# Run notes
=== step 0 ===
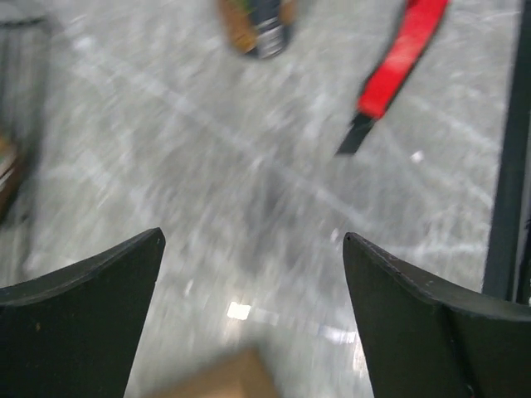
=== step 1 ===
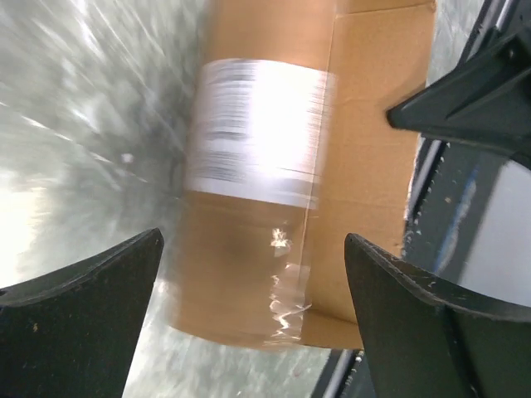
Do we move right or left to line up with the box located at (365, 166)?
Right

